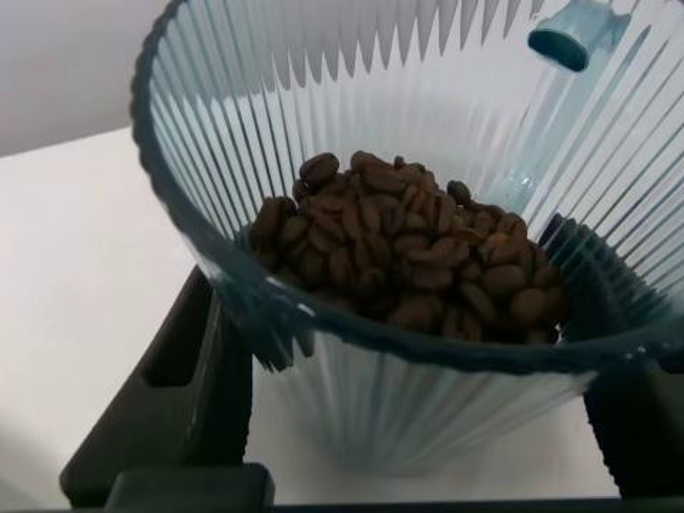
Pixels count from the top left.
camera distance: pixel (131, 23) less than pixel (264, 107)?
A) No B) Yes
A) No
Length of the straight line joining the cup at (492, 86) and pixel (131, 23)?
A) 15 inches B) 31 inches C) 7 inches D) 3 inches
C) 7 inches
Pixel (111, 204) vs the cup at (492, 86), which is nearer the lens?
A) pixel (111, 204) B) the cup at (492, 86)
B) the cup at (492, 86)
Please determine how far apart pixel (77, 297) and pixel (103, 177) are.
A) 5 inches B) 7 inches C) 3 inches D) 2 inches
D) 2 inches
